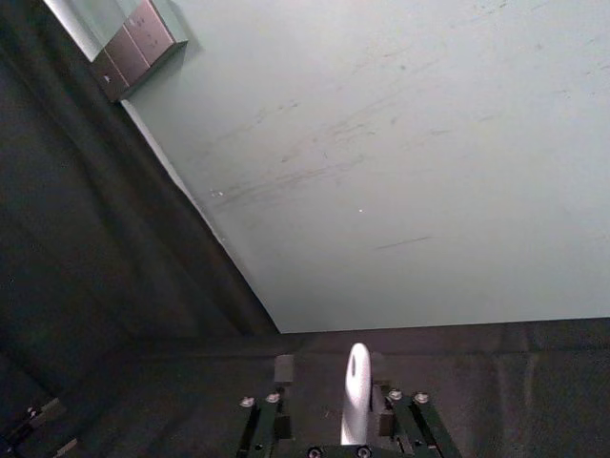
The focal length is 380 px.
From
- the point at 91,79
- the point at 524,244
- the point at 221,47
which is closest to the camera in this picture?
the point at 524,244

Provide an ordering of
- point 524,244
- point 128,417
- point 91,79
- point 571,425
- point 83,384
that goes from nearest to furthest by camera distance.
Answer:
point 571,425, point 128,417, point 524,244, point 83,384, point 91,79

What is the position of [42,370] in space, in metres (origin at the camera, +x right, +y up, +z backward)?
(-0.564, -0.304, -0.800)

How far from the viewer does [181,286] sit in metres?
0.98

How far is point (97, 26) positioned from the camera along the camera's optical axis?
778 millimetres

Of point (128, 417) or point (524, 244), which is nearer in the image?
point (128, 417)

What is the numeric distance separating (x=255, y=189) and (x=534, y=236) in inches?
21.89

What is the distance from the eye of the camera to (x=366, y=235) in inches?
31.05

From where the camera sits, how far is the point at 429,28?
541mm

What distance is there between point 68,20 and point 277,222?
0.62 m

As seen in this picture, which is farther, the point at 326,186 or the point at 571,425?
the point at 326,186

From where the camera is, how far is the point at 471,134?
1.945 ft

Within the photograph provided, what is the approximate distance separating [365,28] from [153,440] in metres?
0.67

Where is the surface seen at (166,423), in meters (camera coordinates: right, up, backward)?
(-0.194, -0.271, -0.522)

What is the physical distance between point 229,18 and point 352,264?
0.55m

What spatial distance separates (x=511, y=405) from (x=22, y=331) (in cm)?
89.6

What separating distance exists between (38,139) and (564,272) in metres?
1.06

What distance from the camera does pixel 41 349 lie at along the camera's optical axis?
0.80 m

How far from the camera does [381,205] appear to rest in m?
0.73

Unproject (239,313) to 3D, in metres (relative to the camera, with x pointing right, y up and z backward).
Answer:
(-0.176, -0.227, -1.018)

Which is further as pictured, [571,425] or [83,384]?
[83,384]

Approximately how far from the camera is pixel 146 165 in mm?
888

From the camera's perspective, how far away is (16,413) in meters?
0.76
